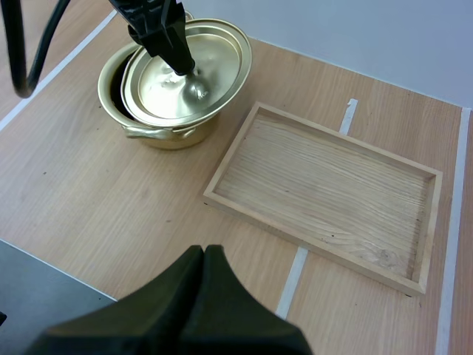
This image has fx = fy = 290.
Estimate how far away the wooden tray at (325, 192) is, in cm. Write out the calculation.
Actual span ≈ 26.0 cm
Opposite edges: (230, 145), (432, 237)
Apparent span = √((432 - 230)² + (237 - 145)²) = 222 px
Depth = focal length · actual span / apparent span = 290 · 26.0 / 222 = 34.0 cm
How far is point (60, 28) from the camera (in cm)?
49.4
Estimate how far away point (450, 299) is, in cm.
31.5
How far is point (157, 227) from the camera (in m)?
0.34
